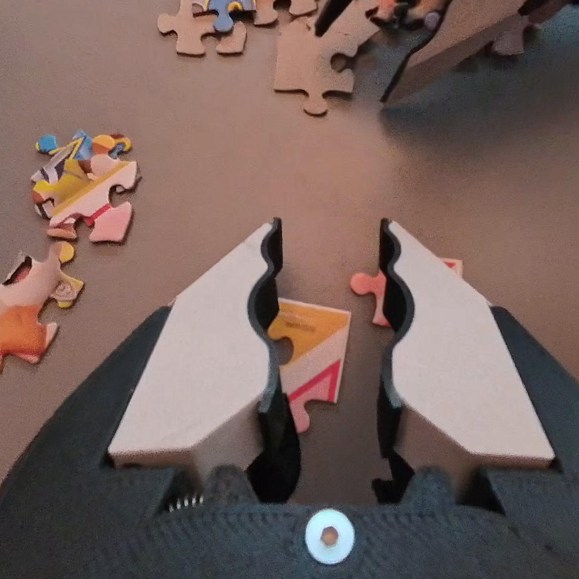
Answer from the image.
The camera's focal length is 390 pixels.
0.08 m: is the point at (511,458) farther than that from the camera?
No.
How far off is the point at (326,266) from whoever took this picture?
17.4 cm.
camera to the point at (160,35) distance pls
20.2 cm.
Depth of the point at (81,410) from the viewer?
7.5 cm.
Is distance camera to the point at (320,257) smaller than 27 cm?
Yes.
